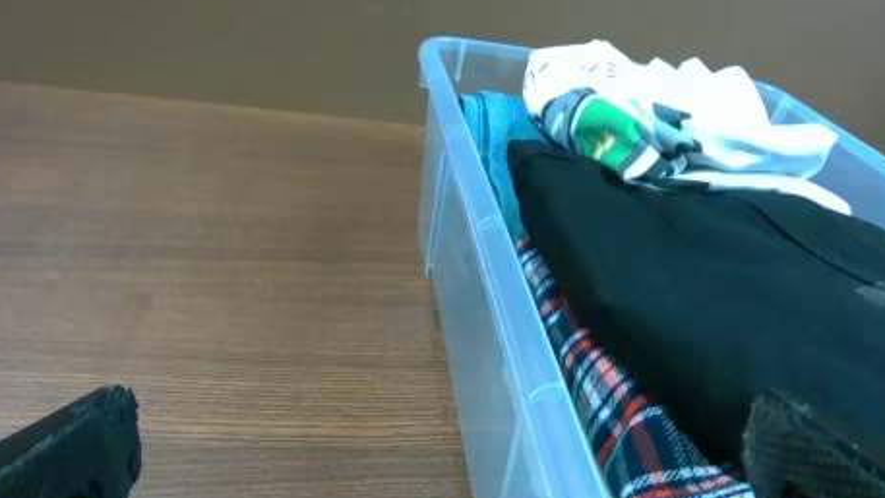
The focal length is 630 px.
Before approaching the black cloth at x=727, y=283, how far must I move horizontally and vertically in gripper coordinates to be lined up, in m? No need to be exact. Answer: right 0.11 / down 0.06
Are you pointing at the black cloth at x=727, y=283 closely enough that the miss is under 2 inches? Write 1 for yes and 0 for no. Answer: 0
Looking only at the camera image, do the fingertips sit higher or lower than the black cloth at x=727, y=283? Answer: lower
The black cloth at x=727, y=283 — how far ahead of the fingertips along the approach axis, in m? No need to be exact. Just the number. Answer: 0.13
